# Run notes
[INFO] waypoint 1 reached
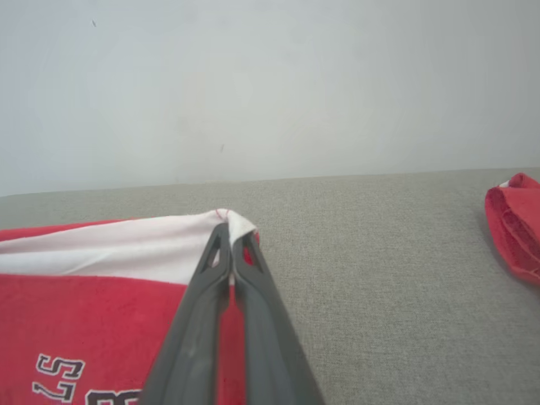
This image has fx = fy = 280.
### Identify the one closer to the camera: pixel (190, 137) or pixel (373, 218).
pixel (373, 218)

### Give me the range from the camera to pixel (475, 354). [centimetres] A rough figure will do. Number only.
17

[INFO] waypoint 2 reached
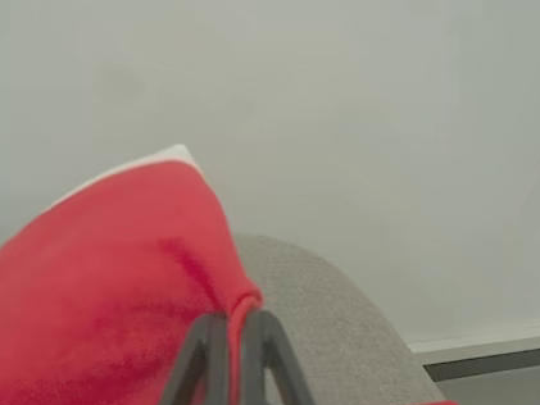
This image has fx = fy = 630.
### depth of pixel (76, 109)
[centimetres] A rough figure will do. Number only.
42

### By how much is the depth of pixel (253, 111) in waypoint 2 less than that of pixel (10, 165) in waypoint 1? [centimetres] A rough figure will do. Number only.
12

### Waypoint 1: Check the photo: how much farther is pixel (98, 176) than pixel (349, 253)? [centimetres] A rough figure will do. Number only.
34

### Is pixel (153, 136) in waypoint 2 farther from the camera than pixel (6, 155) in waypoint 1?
No

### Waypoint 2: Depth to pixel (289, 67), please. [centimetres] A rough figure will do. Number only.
46

